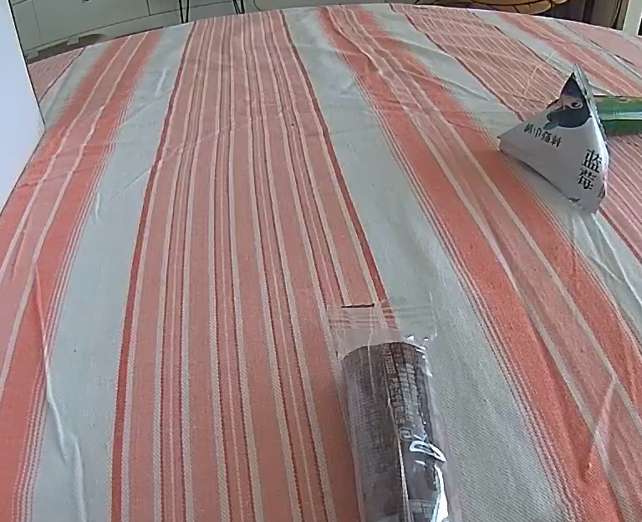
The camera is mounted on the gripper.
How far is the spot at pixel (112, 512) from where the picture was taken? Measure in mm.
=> about 110 millimeters
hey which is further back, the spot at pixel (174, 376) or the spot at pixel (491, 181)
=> the spot at pixel (491, 181)
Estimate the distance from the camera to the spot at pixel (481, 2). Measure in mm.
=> about 1726 millimeters
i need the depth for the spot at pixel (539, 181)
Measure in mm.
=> about 220 millimeters
